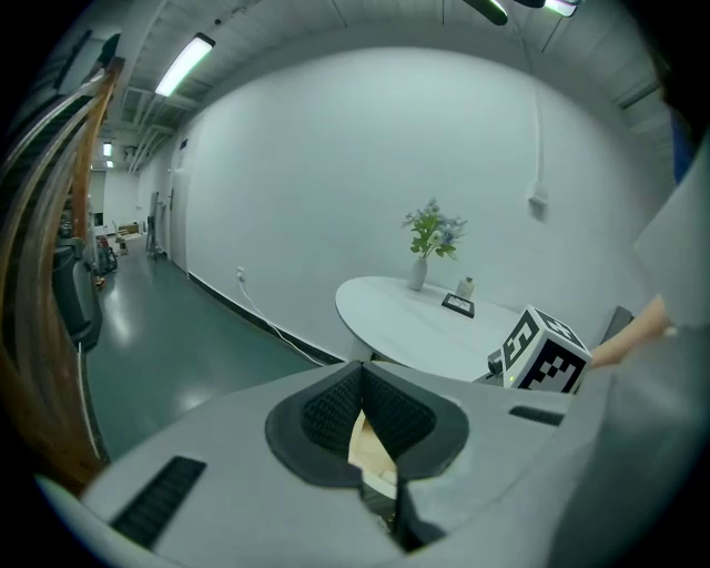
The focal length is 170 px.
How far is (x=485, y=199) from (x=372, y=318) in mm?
755

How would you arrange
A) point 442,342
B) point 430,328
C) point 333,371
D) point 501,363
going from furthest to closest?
point 430,328
point 442,342
point 501,363
point 333,371

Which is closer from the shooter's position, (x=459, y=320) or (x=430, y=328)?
(x=430, y=328)

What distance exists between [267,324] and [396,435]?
1.395 meters

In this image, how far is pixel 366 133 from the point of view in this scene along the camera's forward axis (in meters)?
0.698

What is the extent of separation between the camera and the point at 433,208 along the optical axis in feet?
1.479

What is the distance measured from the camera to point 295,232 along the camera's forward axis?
0.956 metres

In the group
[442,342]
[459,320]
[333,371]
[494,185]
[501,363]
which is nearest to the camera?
[333,371]

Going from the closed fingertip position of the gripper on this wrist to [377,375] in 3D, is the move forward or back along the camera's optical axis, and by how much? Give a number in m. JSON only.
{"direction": "back", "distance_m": 0.023}

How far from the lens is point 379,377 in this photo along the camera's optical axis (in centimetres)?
8.5

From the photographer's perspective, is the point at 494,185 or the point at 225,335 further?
the point at 225,335

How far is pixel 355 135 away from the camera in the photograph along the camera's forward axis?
0.717 metres

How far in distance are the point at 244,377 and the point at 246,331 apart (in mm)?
469

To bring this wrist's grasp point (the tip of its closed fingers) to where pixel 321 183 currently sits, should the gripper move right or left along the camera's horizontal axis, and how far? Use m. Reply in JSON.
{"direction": "left", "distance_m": 0.208}

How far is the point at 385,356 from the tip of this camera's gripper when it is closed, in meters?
0.168

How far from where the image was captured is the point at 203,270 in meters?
1.455

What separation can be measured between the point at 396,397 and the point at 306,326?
111.8 centimetres

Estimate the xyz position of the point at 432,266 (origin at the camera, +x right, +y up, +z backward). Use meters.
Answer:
(0.354, 0.069, -0.754)

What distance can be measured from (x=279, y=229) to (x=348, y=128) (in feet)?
2.382

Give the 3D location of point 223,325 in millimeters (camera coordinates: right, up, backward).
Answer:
(-1124, -373, -1164)

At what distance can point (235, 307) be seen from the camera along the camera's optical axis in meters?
1.340

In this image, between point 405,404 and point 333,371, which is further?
point 333,371

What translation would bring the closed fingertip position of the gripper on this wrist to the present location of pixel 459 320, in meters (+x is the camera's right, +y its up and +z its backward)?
(0.296, -0.062, -0.337)

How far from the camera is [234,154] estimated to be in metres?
0.999

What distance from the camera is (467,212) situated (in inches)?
25.54

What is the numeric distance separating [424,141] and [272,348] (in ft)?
5.198

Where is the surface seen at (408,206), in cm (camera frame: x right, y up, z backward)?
(24.0, 34.9, -72.9)
